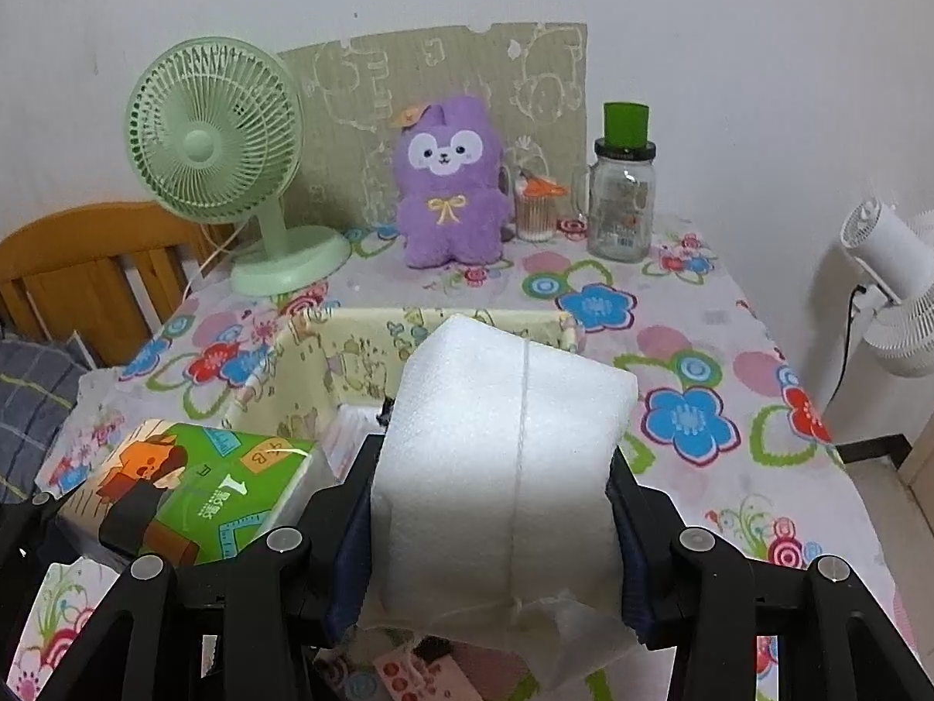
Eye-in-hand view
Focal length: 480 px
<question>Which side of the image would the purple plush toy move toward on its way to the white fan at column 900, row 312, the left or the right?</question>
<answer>right</answer>
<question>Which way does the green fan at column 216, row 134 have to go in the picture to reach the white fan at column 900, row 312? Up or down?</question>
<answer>down</answer>
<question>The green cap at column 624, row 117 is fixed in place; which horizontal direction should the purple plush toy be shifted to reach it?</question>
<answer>right</answer>
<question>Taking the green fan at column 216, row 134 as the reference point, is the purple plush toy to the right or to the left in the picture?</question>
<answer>right</answer>
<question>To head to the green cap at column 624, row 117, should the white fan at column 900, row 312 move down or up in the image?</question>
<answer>up</answer>
